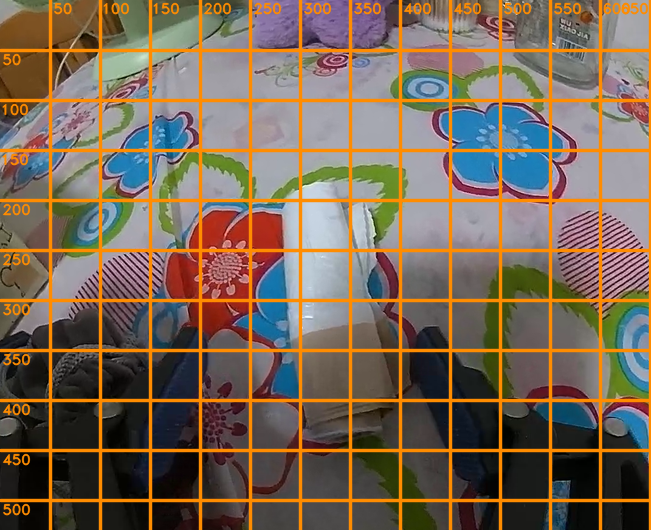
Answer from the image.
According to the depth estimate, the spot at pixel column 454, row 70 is 23 cm from the camera.
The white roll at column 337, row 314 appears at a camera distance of 12 cm.
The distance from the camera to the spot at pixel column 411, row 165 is 18 cm.
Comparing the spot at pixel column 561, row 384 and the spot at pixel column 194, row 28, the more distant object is the spot at pixel column 194, row 28.
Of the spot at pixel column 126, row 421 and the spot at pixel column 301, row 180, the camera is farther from the spot at pixel column 301, row 180.
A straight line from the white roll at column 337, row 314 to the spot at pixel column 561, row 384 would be 8 cm long.
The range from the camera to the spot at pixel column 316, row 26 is 26 cm.
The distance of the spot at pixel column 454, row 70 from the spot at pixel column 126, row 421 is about 27 cm.
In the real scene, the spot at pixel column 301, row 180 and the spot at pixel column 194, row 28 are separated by 30 cm, point to point.
